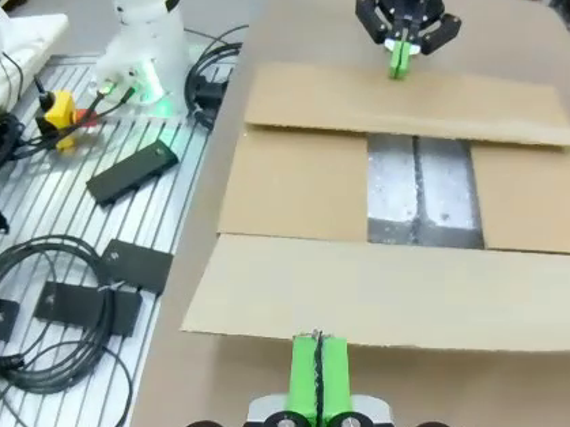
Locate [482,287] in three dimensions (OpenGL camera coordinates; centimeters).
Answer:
(14.0, -5.2, -32.9)

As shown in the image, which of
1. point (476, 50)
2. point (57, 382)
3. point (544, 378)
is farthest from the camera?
point (476, 50)

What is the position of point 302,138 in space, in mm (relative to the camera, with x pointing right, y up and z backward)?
(17, 73, -472)

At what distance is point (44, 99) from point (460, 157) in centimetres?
68.1

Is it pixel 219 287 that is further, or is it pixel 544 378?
pixel 544 378

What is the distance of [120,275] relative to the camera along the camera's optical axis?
65.8 centimetres

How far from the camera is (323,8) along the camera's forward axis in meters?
0.826

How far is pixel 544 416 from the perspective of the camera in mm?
386

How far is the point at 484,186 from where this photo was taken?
42.7 cm

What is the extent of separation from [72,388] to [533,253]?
0.551 m

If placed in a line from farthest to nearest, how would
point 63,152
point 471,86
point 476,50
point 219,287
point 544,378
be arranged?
1. point 63,152
2. point 476,50
3. point 471,86
4. point 544,378
5. point 219,287

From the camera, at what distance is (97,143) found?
33.12 inches

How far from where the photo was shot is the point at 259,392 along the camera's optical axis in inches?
16.54

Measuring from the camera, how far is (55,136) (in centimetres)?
80.0

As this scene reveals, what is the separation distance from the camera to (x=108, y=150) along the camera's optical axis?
2.718 feet

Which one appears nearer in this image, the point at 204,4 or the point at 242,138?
the point at 242,138

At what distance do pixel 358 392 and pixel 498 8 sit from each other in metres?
0.782

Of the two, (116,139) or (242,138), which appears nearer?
(242,138)

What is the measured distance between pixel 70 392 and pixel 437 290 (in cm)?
48.1

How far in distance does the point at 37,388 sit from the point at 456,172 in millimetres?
567

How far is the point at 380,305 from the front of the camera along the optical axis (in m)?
0.315

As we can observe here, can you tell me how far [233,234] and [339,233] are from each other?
86mm

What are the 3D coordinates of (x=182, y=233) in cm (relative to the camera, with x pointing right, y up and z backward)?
(-11.1, -2.1, -53.1)
